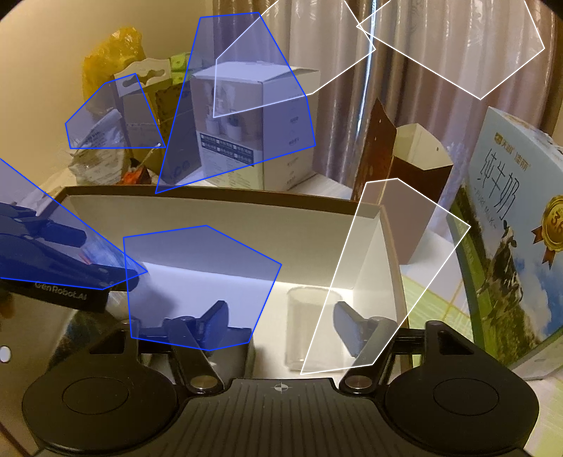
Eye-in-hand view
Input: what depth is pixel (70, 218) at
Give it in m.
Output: approximately 0.244 m
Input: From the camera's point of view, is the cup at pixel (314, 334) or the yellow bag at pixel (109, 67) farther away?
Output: the yellow bag
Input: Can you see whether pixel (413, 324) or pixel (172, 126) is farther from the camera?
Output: pixel (172, 126)
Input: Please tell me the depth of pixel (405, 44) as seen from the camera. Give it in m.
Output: approximately 0.740 m
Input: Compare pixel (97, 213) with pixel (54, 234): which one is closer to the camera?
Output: pixel (54, 234)
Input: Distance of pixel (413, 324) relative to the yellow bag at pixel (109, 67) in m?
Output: approximately 1.465 m
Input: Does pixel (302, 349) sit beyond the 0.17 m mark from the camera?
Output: yes
